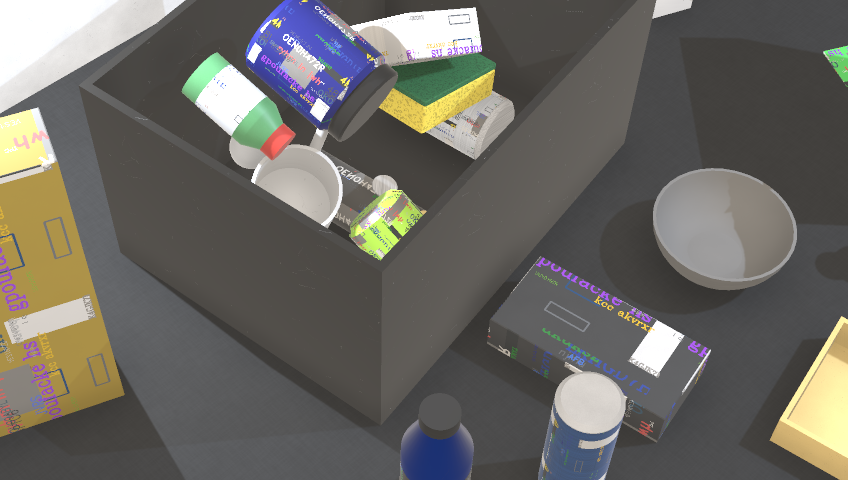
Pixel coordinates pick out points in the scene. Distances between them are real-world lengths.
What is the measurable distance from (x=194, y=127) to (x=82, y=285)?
254 mm

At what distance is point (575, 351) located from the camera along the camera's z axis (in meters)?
1.13

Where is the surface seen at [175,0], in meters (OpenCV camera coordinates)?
(-0.278, -0.268, 1.493)

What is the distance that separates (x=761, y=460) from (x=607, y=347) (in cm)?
15.8

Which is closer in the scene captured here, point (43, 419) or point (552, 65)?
point (43, 419)

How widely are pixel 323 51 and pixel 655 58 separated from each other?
45.1 centimetres

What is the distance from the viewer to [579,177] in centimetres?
125.5

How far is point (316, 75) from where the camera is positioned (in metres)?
1.09

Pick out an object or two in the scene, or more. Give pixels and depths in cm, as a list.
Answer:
- jar (320, 66): 108.9 cm
- bottle (437, 443): 94.7 cm

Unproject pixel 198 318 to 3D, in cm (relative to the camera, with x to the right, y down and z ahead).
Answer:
(-20.0, 7.0, 118.6)

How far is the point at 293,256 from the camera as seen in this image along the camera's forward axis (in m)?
1.02

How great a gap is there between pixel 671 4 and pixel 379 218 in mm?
492

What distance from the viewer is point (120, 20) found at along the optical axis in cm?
145.0

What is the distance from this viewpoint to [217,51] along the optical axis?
118.1cm

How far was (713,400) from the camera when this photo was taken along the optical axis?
3.775ft

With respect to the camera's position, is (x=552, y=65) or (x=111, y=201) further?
(x=552, y=65)

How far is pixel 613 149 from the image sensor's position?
4.284 feet
